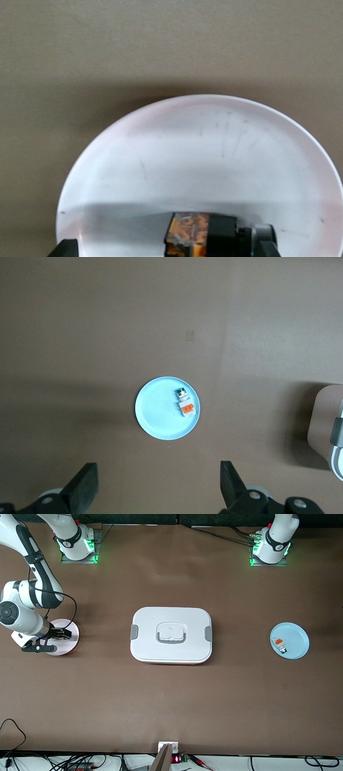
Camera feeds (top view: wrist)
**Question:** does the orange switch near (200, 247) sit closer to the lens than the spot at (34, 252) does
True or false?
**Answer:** true

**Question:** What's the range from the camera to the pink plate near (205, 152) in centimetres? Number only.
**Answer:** 19.7

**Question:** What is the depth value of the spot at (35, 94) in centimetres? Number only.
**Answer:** 19.3

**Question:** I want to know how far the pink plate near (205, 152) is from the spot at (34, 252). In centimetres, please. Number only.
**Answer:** 14.0

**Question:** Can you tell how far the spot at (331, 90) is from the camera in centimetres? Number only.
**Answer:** 18.8

